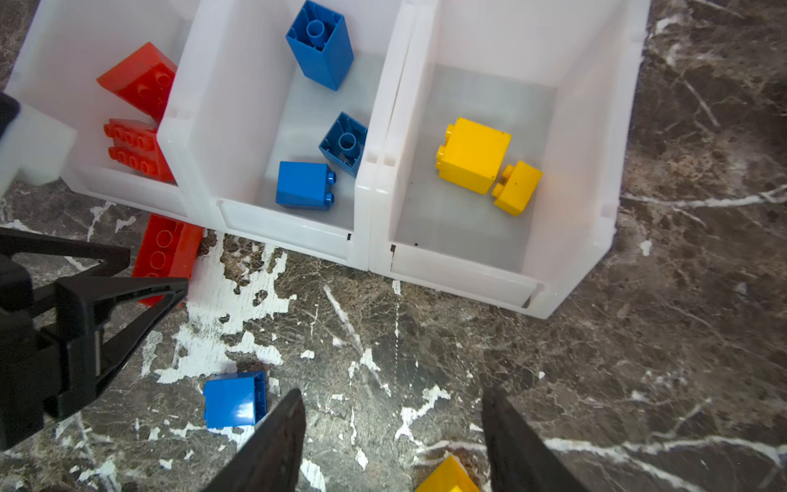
lateral delta fingertips to the yellow lego at pixel (471,154)
Report lengths in millimetres. right: 57
lateral delta fingertips to the small blue lego at pixel (307,180)
Report lengths in millimetres. left: 62
Vertically, in the gripper's view, how far is the yellow lego at pixel (471,154) from the jaws' center line (millimetres)? up: 55
gripper cam: up or down to line up with the small blue lego at pixel (307,180)? up
